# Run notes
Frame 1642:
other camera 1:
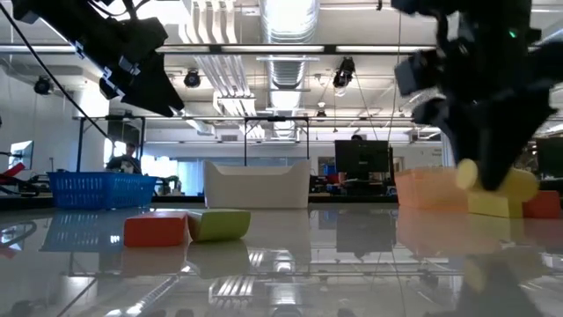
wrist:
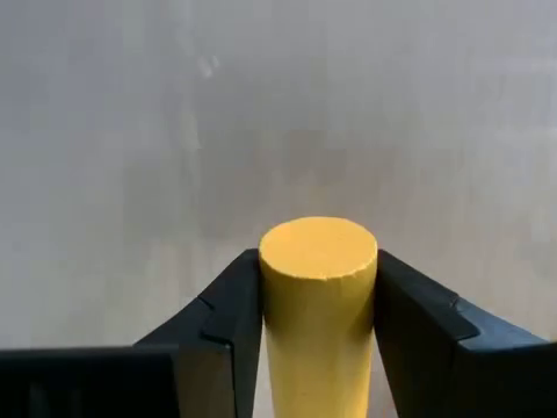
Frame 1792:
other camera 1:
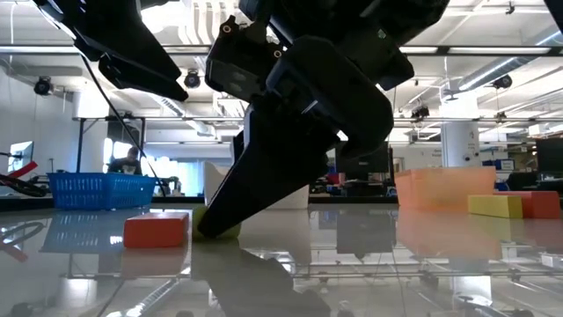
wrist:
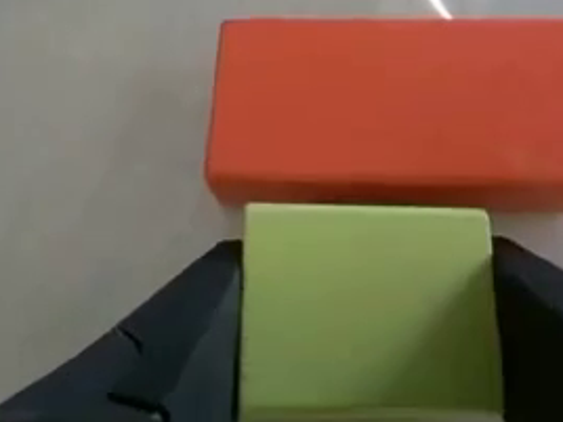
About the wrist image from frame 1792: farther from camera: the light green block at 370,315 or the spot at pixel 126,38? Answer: the spot at pixel 126,38
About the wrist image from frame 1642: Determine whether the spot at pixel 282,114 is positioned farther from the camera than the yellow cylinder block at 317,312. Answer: yes
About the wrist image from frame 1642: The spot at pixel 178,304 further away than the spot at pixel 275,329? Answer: yes
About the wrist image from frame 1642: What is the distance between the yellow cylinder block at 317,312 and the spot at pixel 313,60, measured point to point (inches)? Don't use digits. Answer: three inches
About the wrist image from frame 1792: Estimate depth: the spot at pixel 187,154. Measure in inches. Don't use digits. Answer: five inches
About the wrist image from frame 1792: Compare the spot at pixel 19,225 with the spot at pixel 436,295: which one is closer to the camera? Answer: the spot at pixel 436,295
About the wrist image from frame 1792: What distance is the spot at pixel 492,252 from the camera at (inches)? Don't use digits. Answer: four inches
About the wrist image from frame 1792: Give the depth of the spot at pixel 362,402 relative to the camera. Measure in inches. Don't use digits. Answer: four inches
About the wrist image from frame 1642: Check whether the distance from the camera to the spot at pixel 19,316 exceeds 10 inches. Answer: no
